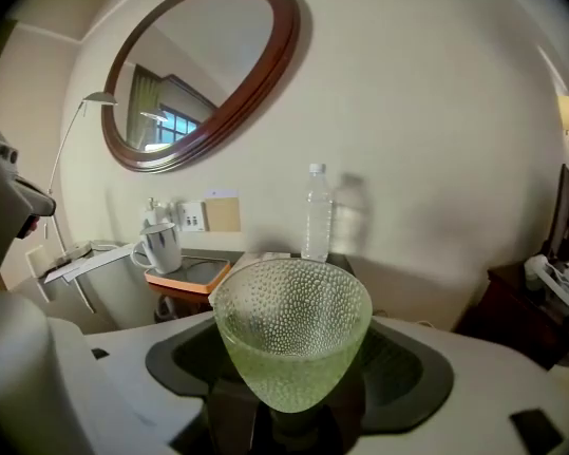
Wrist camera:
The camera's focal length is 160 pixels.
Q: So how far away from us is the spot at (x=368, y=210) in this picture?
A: 0.372 m
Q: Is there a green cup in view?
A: yes
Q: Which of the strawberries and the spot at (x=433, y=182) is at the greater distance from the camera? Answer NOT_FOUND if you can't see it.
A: NOT_FOUND
